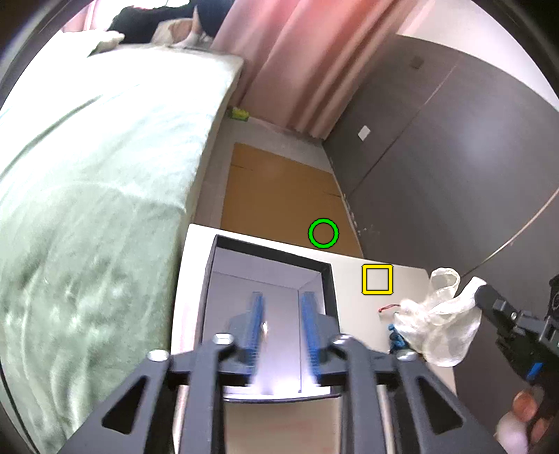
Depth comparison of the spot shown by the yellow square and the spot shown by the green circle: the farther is the spot shown by the green circle.
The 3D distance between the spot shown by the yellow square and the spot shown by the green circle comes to 70.4 centimeters.
